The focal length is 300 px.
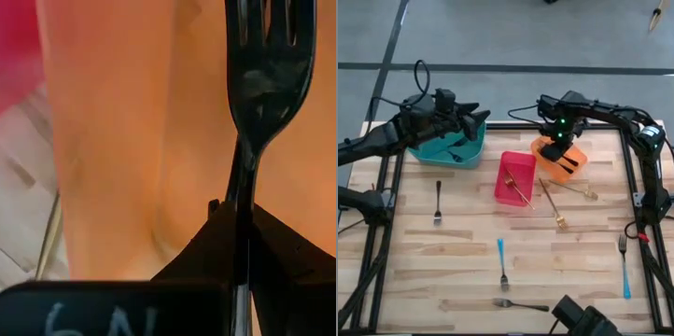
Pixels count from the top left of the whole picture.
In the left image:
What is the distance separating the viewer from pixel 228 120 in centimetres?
13.7

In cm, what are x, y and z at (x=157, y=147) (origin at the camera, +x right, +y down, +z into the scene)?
(-0.5, -1.0, 16.1)

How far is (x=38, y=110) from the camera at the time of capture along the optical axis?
7.03 inches

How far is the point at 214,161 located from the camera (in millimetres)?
150

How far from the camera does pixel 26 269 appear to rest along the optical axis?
258 mm

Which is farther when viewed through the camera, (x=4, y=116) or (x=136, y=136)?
(x=4, y=116)

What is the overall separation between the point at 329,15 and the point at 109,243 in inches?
7.09

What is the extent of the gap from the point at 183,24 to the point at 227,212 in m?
0.082

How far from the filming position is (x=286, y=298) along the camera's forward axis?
0.201 feet

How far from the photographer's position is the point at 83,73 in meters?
0.157

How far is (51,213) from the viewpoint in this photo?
21.5cm

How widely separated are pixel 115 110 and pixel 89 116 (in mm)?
17

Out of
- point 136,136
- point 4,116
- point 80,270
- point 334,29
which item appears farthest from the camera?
point 80,270

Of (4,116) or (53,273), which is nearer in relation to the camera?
(4,116)

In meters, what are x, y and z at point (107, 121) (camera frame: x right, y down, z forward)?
(-0.031, -0.024, 0.166)

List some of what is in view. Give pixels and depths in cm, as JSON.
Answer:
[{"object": "dark fork", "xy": [260, 84], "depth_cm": 7.8}]

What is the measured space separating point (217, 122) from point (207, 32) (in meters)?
0.039

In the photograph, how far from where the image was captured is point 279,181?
0.141 metres
